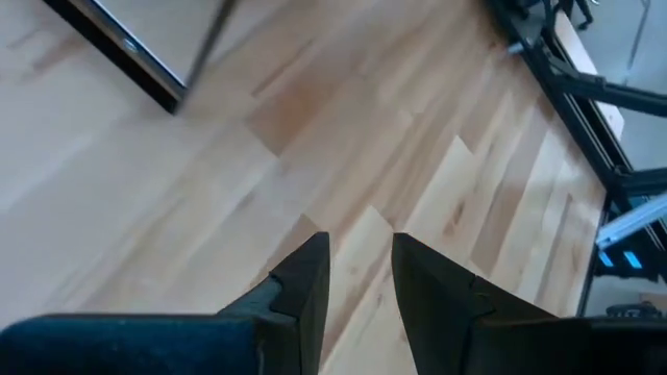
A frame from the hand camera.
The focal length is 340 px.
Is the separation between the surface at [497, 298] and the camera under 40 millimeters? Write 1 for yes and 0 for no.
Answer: 0
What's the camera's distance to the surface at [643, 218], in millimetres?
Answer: Approx. 508 millimeters
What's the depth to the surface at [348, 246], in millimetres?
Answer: Approx. 288 millimeters
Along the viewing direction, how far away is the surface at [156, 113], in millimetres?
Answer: Approx. 224 millimeters
